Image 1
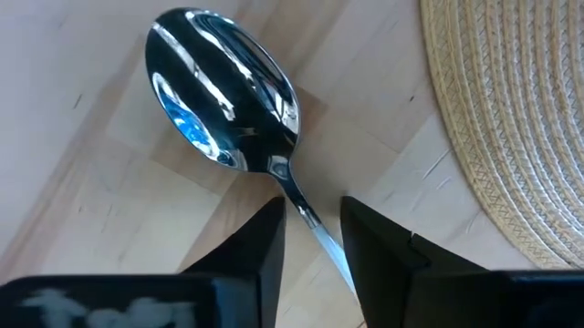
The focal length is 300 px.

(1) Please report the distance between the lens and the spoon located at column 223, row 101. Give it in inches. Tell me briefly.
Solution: Somewhere near 3.0 inches.
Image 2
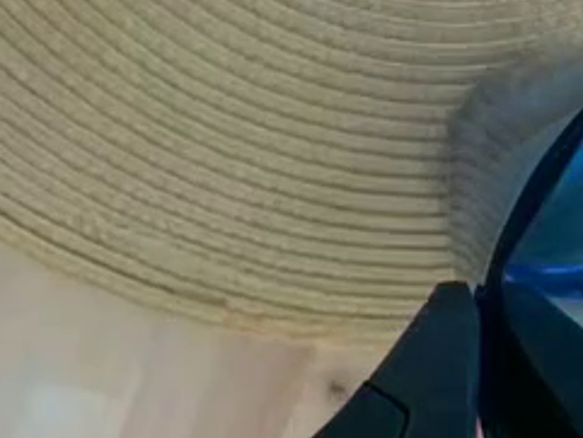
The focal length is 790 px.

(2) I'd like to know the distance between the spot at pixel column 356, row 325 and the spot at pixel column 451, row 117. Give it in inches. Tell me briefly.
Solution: Around 2.5 inches.
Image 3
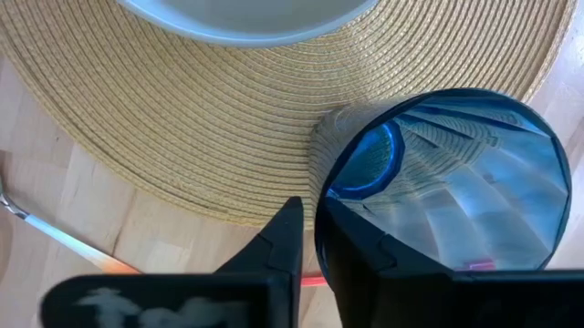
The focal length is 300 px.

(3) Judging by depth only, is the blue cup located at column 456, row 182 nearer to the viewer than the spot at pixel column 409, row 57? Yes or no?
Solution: Yes.
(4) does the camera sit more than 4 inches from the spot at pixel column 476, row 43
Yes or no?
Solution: Yes.
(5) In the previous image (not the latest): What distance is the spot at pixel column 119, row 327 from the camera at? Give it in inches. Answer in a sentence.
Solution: It's about 8.7 inches away.
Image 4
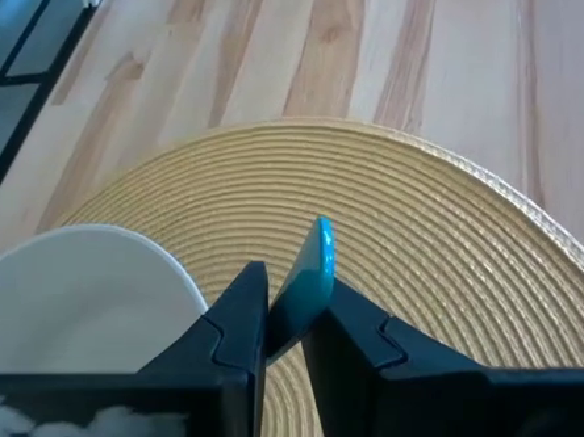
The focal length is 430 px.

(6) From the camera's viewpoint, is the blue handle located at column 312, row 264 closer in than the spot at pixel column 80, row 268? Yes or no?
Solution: Yes.
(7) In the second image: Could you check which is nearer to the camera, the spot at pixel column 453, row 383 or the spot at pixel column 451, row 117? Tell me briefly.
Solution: Should be the spot at pixel column 453, row 383.
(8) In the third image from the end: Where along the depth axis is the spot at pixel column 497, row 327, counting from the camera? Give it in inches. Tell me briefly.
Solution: Close to 3.6 inches.
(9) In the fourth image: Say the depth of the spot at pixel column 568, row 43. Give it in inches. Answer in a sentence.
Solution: Its depth is about 9.9 inches.
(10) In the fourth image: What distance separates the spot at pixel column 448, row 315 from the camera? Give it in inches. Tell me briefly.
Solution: Looks like 7.9 inches.
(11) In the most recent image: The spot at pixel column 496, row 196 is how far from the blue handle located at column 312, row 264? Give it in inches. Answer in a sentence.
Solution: I get 6.5 inches.
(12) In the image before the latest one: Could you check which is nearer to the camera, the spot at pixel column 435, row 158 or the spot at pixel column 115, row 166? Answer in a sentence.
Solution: The spot at pixel column 435, row 158 is nearer.
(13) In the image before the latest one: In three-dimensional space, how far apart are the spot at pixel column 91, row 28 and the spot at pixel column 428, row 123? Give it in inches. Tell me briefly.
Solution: About 7.7 inches apart.
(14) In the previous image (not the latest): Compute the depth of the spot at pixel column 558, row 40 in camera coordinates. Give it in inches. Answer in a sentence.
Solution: It's roughly 8.3 inches from the lens.
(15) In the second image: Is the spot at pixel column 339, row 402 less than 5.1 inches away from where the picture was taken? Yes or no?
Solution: No.
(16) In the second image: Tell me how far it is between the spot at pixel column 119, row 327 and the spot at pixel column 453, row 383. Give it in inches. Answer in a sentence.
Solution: I get 6.3 inches.
